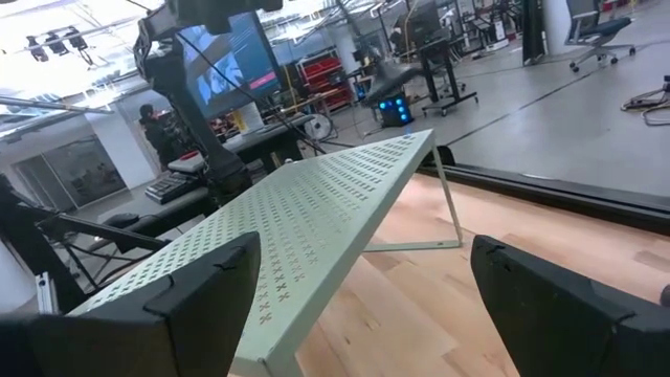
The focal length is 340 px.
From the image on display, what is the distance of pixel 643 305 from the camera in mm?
63

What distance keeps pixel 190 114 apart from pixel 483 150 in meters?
2.905

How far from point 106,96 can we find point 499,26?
5560 mm

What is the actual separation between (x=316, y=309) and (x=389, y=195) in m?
0.119

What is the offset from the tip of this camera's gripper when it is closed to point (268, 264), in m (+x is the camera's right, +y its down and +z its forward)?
(-0.055, 0.031, 0.114)

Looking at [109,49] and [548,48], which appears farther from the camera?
[548,48]

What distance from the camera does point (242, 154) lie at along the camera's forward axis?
45.19 inches

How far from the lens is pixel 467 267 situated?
384 mm

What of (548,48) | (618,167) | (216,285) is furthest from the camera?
(548,48)

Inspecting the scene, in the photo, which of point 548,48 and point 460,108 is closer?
point 460,108

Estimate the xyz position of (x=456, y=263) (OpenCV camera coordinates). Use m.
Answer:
(0.142, 0.086, 0.397)

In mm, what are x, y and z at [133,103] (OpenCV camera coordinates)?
(-2636, -1127, 4381)

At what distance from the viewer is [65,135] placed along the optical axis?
13.561 ft

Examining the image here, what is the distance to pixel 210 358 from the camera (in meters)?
0.073

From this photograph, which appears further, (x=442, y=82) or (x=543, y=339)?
(x=442, y=82)

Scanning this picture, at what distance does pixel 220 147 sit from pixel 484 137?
10.527ft

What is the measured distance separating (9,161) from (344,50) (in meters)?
4.348

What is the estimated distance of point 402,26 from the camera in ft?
13.677

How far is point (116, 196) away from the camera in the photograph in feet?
14.097

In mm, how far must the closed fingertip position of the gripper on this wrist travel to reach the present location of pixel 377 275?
339

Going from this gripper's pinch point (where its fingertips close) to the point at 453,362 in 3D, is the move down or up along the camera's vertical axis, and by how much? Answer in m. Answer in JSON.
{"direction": "down", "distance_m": 0.126}

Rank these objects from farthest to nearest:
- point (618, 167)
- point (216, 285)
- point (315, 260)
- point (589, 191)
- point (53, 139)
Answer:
point (53, 139) → point (618, 167) → point (589, 191) → point (315, 260) → point (216, 285)

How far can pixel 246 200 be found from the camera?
395 millimetres

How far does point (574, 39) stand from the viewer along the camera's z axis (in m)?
4.241

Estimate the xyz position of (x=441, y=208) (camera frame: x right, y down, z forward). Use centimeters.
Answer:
(16.5, 3.0, 53.1)

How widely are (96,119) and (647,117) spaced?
18.334 ft

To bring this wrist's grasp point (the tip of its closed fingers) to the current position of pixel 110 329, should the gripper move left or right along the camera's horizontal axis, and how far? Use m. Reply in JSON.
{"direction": "left", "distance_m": 0.041}
